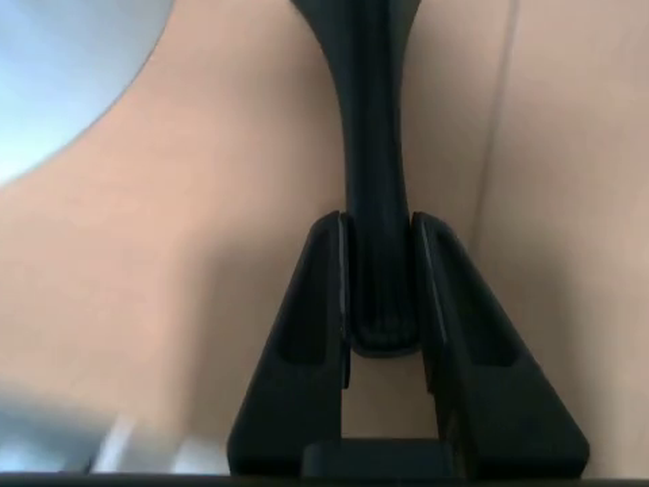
I'd like the distance from the camera to point <264, 221>. (Unit: millimeters)
Answer: 151
I'd like the distance from the camera to point <487, 158>. (Unit: millimeters)
Answer: 154
I'd like the distance from the camera to point <602, 311>. (Unit: millimeters)
Answer: 133
I'd like the distance from the camera to point <379, 390>. (Unit: millimeters)
Answer: 130
I'd like the distance from the camera to point <429, 157>. (Unit: millimeters)
Answer: 156
I'd like the distance from the camera to point <411, 196>. (Unit: millimeters)
Answer: 151
